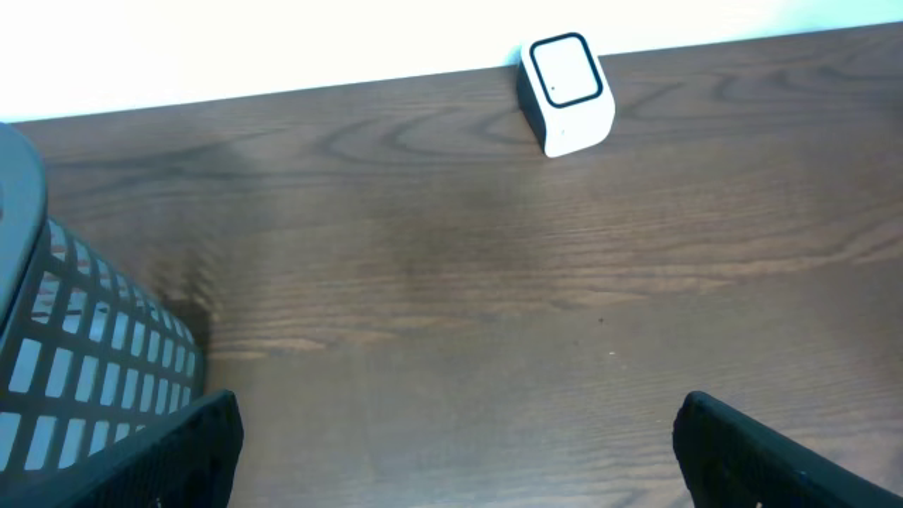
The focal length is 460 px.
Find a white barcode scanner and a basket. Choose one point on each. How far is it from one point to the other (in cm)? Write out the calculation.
White barcode scanner: at (566, 98), depth ≈ 52.4 cm
Basket: at (102, 361), depth ≈ 28.8 cm
Difference across the image ≈ 43.0 cm
Depth difference = 52.4 − 28.8 = 23.6 cm
Straight-line distance = √(difference across the image² + depth difference²) = √(43.0² + 23.6²) = 49.1 cm
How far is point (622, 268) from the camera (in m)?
0.512
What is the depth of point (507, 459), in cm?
43.3
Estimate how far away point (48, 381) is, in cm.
24.5
